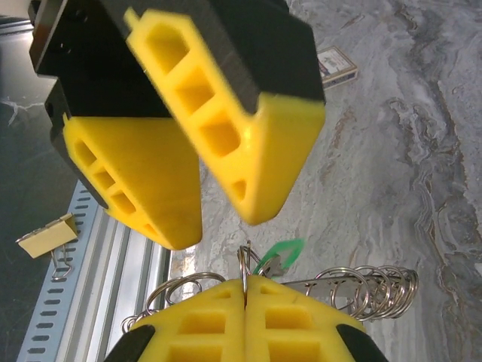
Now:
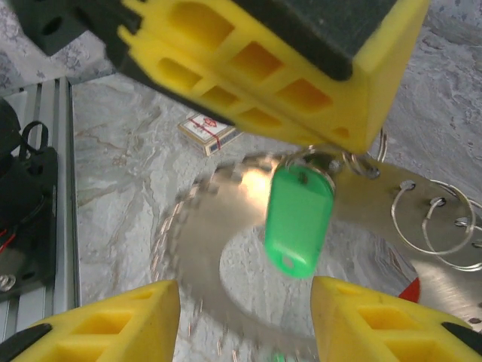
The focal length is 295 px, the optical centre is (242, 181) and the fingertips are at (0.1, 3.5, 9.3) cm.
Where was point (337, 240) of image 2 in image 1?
[387, 200]
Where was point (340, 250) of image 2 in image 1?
[385, 208]
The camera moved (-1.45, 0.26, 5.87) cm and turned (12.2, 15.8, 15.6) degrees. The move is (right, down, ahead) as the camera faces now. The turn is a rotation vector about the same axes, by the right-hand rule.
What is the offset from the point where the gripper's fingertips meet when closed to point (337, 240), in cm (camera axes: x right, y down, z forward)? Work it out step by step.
Match in image 1: (387, 200)
Lens distortion: small
With the camera's turn undone = (387, 200) rotated by (-12.2, -15.8, -15.6) degrees = (307, 233)
Disparity in x = 307 − 337 = -30 px
Pixels from centre = 307 − 242 = 65 px
Depth = (focal length × move right − pixels from centre × move ahead) ÷ disparity = (295 × (-1.45) − 65 × 5.87) ÷ (-30) = (-427.75 − 381.55) ÷ (-30) = -809.3 ÷ (-30) = 27.0 cm
Right of the camera = (x − centre x) × depth ÷ focal length = (337 − 242) × 27.0 ÷ 295 = 8.7 cm
Down from the camera = (y − centre y) × depth ÷ focal length = (240 − 181) × 27.0 ÷ 295 = 5.4 cm
From the fingertips = (right, down, depth) − fingertips = (8.7, 5.4, 27.0) − (0.1, 3.5, 9.3) = (8.6, 1.9, 17.7) cm
Between the fingers? no
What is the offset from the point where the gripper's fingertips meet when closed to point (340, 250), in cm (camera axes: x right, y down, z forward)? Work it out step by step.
Match in image 1: (385, 208)
Lens distortion: small
With the camera's turn undone = (385, 208) rotated by (-12.2, -15.8, -15.6) degrees = (308, 241)
Disparity in x = 308 − 340 = -32 px
Pixels from centre = 308 − 242 = 66 px
Depth = (focal length × move right − pixels from centre × move ahead) ÷ disparity = (295 × (-1.45) − 66 × 5.87) ÷ (-32) = (-427.75 − 387.42) ÷ (-32) = -815.17 ÷ (-32) = 25.5 cm
Right of the camera = (x − centre x) × depth ÷ focal length = (340 − 242) × 25.5 ÷ 295 = 8.5 cm
Down from the camera = (y − centre y) × depth ÷ focal length = (250 − 181) × 25.5 ÷ 295 = 6.0 cm
From the fingertips = (right, down, depth) − fingertips = (8.5, 6.0, 25.5) − (0.1, 3.5, 9.3) = (8.4, 2.5, 16.2) cm
Between the fingers? no
